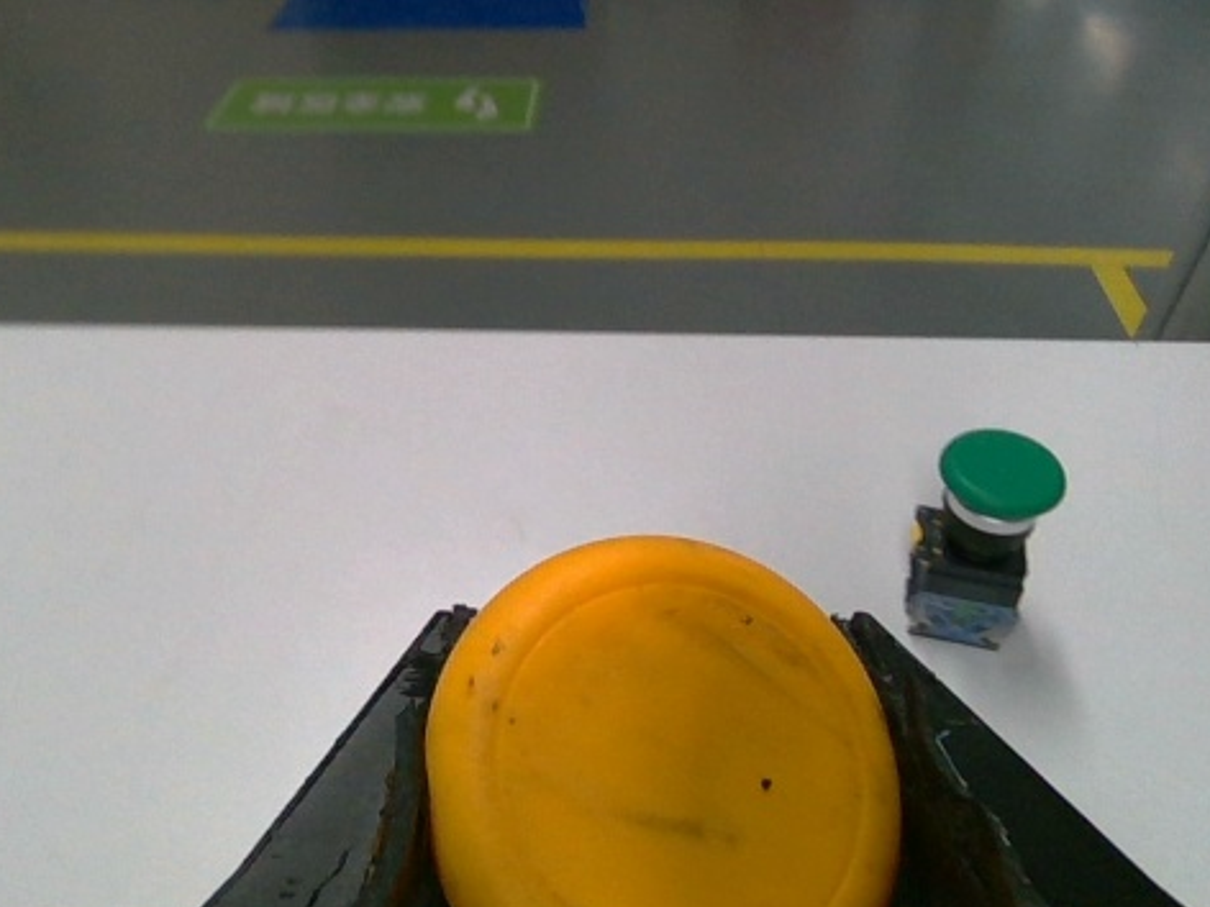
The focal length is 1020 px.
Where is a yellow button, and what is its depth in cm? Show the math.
Location: (662, 780)
Endpoints: (429, 778), (895, 778)
Size in the image = 895 − 429 = 466 px
Physical size ≈ 3.5 cm
Distance from the camera = focal length × physical size ÷ size in the image = 1020 × 3.5 ÷ 466 = 7.7 cm
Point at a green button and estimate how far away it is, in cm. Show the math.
Location: (998, 472)
Endpoints: (942, 476), (1065, 476)
Size in the image = 1065 − 942 = 123 px
Physical size ≈ 3.7 cm
Distance from the camera = focal length × physical size ÷ size in the image = 1020 × 3.7 ÷ 123 = 30.7 cm
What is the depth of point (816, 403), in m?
0.455
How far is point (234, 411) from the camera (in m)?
0.471
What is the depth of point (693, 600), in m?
0.081
